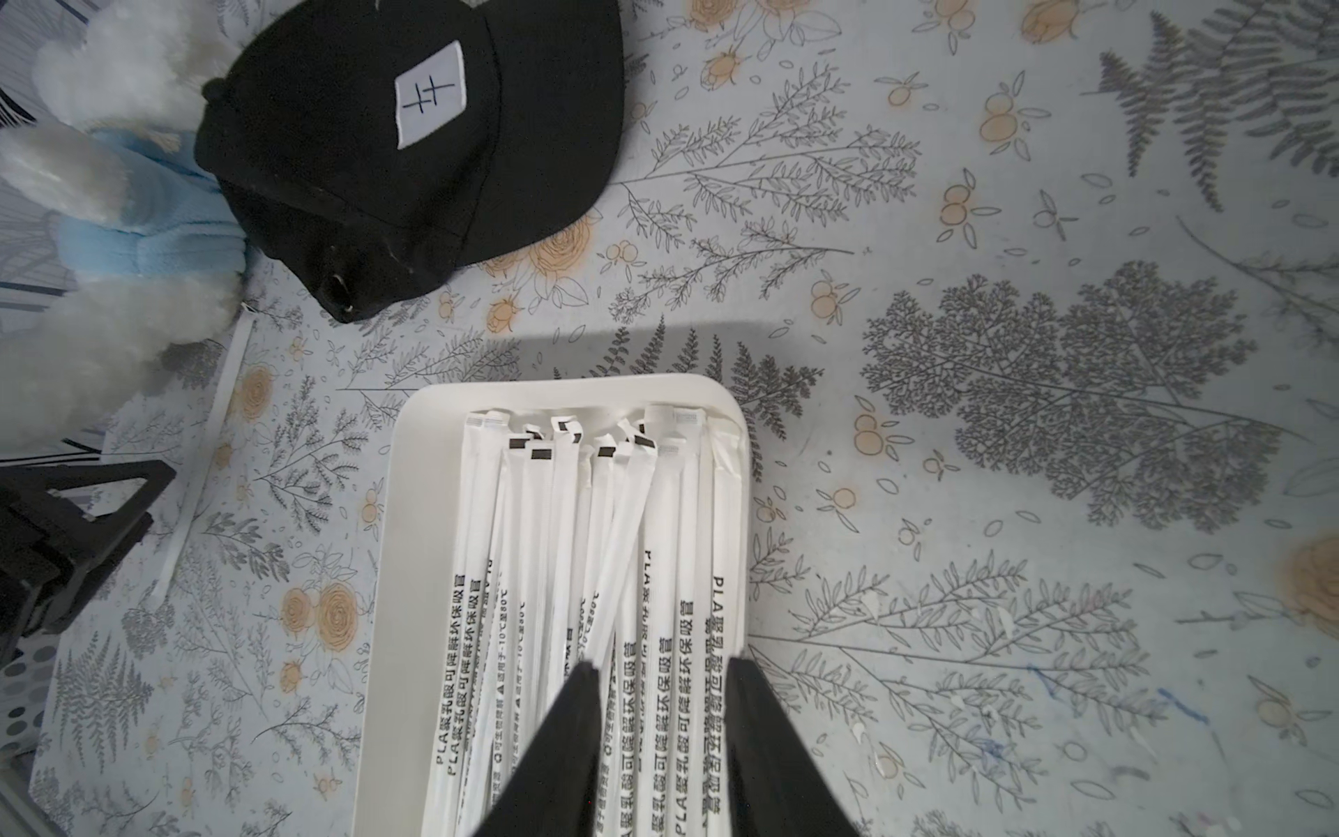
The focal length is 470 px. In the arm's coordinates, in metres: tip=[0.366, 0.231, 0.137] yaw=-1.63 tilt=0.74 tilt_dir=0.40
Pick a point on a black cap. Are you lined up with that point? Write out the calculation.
Black cap: at (411, 132)
Where the gripper would land, going straight down: (766, 594)
Error right in the picture ≈ -0.186 m
Error up in the picture ≈ 0.229 m
Picture right, in the arm's axes = (cos(yaw), sin(yaw)) = (cos(-1.63), sin(-1.63)) = (-0.059, -0.998)
Picture up, in the arm's axes = (-sin(yaw), cos(yaw)) = (0.998, -0.059)
Move = error right × picture right + error up × picture up = -0.186 × (-0.059, -0.998) + 0.229 × (0.998, -0.059) = (0.240, 0.172) m
Goal = tip + move = (0.366, 0.231) + (0.240, 0.172) = (0.606, 0.403) m
Distance to move = √(0.240² + 0.172²) = 0.295 m
Lined up (within 0.02 m)? 0.295 ≥ 0.02, so no
